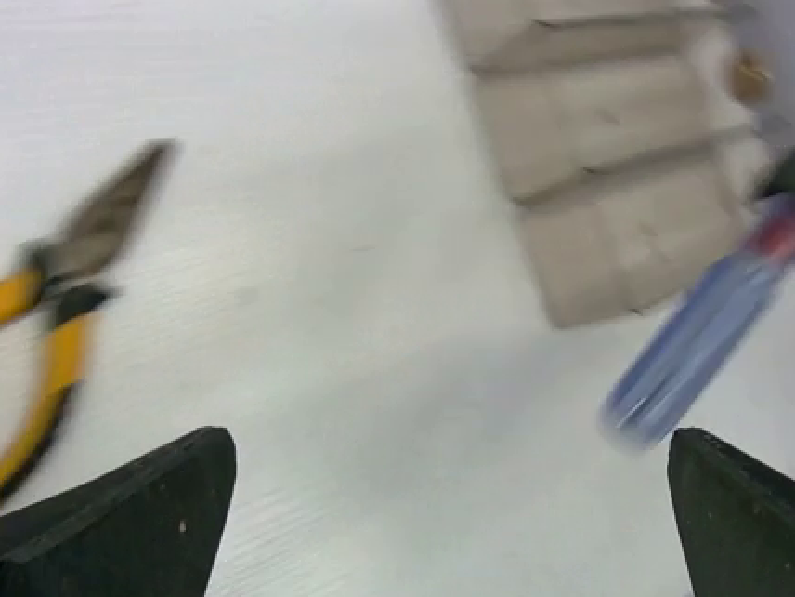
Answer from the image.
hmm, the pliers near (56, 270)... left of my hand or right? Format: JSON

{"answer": "left"}

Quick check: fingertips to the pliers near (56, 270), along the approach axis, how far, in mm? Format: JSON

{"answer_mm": 110}

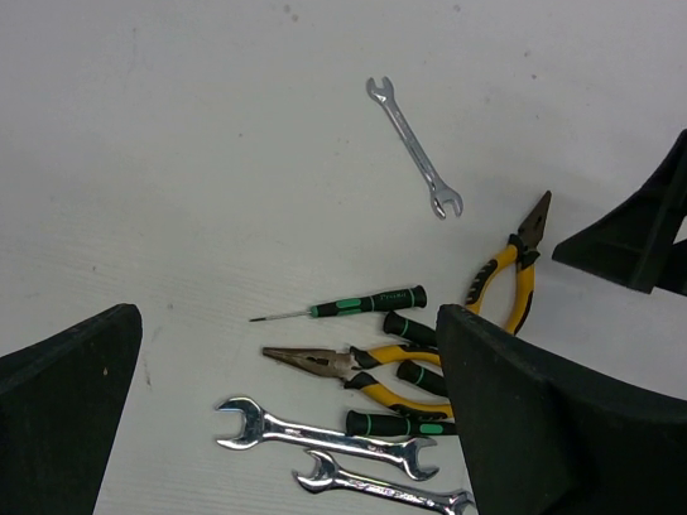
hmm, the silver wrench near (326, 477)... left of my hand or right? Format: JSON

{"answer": "right"}

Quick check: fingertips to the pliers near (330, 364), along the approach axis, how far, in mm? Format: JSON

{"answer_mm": 97}

